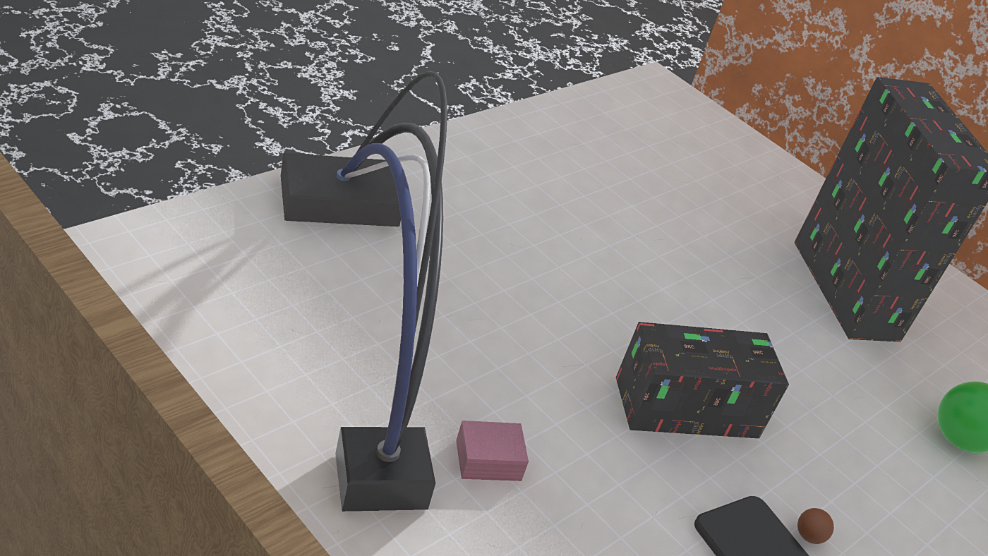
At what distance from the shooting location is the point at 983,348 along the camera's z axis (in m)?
1.192

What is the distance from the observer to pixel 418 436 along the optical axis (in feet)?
2.871

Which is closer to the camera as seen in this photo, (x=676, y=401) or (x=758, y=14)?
(x=676, y=401)

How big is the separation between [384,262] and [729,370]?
0.343 m

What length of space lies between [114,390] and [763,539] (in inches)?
22.72

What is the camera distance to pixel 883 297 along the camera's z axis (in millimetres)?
1118

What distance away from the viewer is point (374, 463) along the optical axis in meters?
0.845

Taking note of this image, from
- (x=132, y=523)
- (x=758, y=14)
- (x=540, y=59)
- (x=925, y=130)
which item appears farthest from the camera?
(x=540, y=59)

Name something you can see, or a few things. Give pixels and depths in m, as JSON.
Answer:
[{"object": "block", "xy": [492, 451], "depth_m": 0.895}]

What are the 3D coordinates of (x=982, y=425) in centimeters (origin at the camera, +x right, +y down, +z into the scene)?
(44.2, 13.3, 101.6)

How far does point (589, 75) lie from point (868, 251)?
174.6cm

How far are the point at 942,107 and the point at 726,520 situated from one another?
19.11 inches

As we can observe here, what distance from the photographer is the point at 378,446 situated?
0.851 m

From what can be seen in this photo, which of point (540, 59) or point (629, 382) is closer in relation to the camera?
point (629, 382)

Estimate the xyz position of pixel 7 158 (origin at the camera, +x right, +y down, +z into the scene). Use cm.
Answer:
(-89.3, -22.0, 206.1)

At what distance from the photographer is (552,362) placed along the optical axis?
1.027m

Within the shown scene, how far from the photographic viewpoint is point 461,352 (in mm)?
1011

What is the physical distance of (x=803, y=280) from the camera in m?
1.215
